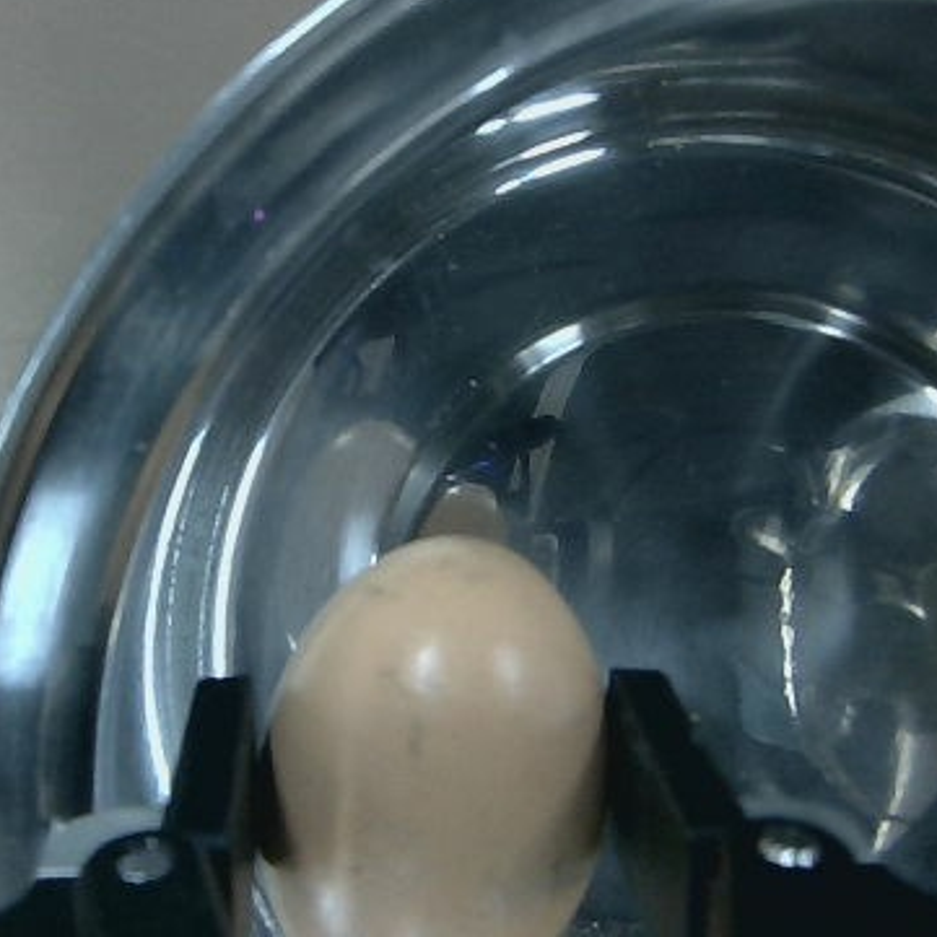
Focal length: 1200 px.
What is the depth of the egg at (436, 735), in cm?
14.7
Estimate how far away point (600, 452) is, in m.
0.22
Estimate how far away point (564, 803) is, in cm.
14.3
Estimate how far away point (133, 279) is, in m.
0.14
